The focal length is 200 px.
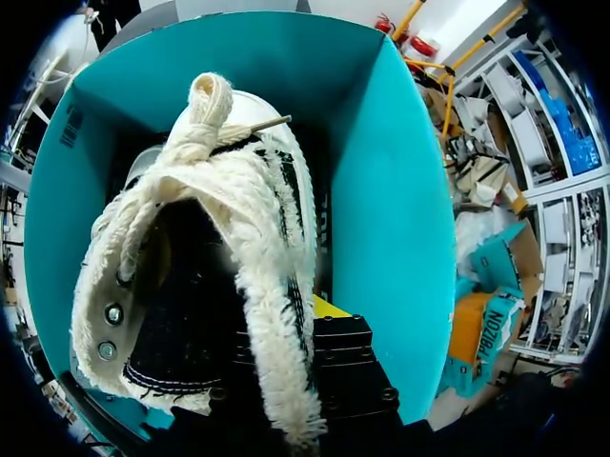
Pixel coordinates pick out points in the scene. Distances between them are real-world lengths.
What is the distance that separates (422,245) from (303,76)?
0.551ft

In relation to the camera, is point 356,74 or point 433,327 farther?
point 356,74

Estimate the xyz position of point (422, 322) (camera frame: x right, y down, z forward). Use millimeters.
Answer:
(64, 53, 87)

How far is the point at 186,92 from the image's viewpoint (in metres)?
0.139

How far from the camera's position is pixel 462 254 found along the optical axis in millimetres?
963

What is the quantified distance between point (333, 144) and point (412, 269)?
160mm

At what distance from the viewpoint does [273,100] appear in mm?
177

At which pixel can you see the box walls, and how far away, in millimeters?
(400, 210), 112 millimeters

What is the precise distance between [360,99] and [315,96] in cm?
5.2

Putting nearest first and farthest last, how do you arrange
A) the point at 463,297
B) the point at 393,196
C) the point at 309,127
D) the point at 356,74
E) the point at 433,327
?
the point at 433,327 < the point at 393,196 < the point at 356,74 < the point at 309,127 < the point at 463,297

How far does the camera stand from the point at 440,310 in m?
0.078

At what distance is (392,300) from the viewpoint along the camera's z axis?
115 millimetres

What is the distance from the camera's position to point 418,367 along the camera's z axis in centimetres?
8.1

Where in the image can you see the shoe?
(205, 258)

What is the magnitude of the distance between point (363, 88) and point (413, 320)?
0.591 ft

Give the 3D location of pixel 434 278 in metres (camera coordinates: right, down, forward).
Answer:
(0.065, 0.027, 0.085)

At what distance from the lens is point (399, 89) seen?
3.84 inches

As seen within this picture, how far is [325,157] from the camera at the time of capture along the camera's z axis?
0.221m

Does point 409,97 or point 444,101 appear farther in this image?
point 444,101
